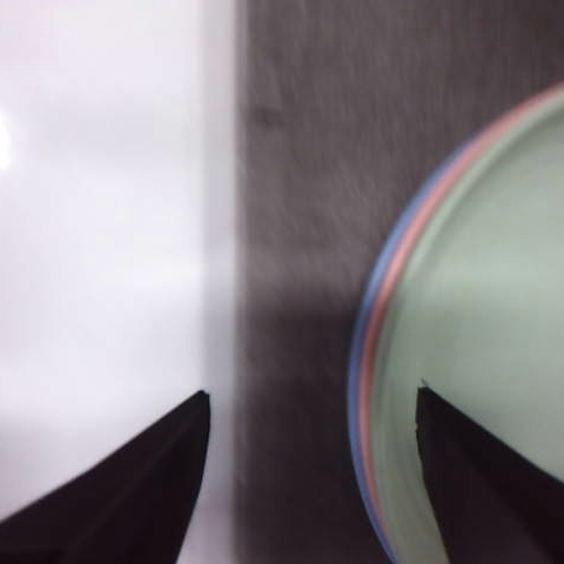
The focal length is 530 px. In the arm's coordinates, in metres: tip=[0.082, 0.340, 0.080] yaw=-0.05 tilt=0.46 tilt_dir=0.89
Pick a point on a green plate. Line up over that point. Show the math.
Green plate: pixel (538, 329)
Where the gripper would land: (263, 363)
Gap right in the picture ≈ 0.109 m
Gap up in the picture ≈ 0.010 m
Picture right, in the arm's axes = (cos(yaw), sin(yaw)) = (cos(-0.05), sin(-0.05)) = (0.999, -0.050)
Picture up, in the arm's axes = (-sin(yaw), cos(yaw)) = (0.050, 0.999)
Move = gap right × picture right + gap up × picture up = 0.109 × (0.999, -0.050) + 0.010 × (0.050, 0.999) = (0.109, 0.005) m
Goal = tip + move = (0.082, 0.340) + (0.109, 0.005) = (0.191, 0.345) m
Length of the move = √(0.109² + 0.005²) = 0.109 m
Lined up to begin with (within 0.02 m)? 0.109 ≥ 0.02, so no
